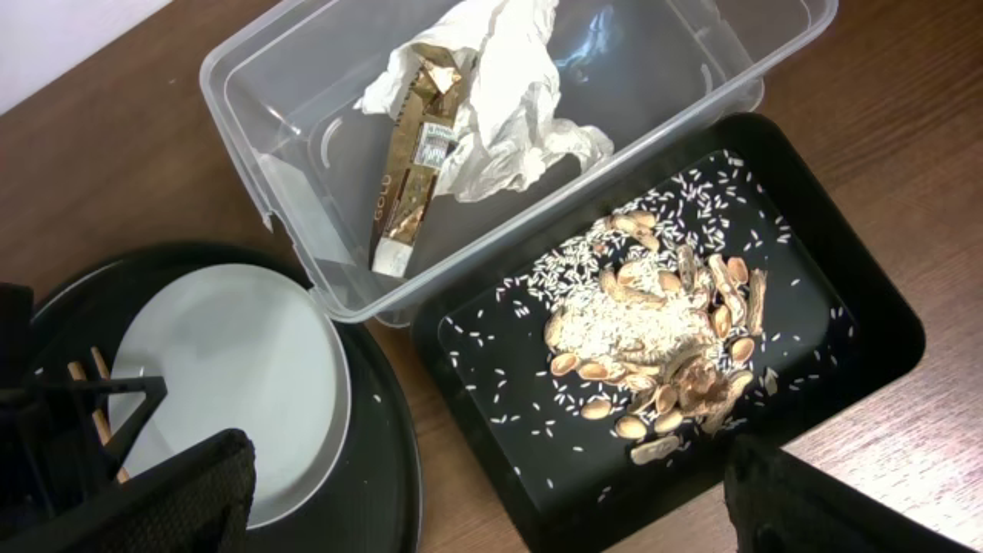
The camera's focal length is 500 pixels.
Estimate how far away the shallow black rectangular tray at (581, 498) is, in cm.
31.4
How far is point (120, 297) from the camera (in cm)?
39.0
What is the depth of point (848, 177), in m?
0.342
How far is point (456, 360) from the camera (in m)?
0.356
